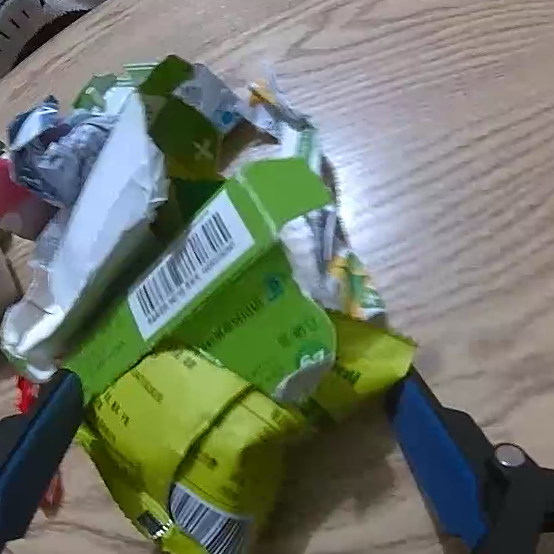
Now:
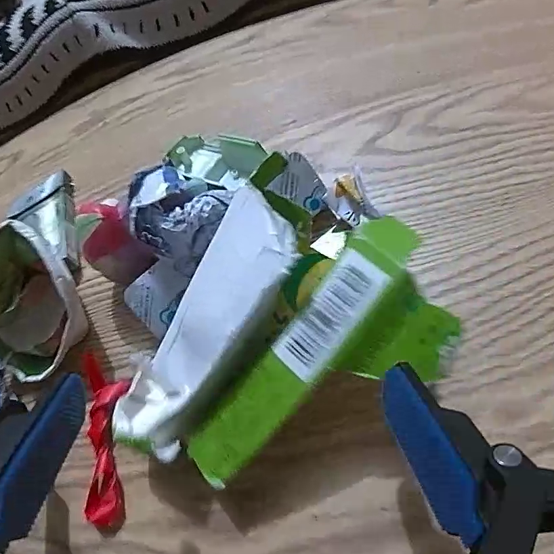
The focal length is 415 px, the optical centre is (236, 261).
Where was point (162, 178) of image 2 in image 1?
[38, 116]
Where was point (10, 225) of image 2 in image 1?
out of view
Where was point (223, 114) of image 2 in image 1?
[143, 48]
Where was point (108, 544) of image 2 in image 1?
[51, 524]
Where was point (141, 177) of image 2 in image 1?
[21, 119]
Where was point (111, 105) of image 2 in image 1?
[42, 66]
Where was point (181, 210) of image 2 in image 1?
[55, 144]
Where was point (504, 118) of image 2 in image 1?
[452, 2]
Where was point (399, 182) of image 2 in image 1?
[331, 81]
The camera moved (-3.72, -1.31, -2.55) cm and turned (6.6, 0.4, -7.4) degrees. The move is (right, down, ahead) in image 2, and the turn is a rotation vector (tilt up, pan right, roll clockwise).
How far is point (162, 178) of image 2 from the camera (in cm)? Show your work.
Same point in image 1: (38, 116)
Lens distortion: too large to triangulate
Depth ≈ 16.6 cm
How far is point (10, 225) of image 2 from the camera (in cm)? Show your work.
Same point in image 1: out of view, so can't triangulate
Depth ≈ 17.6 cm
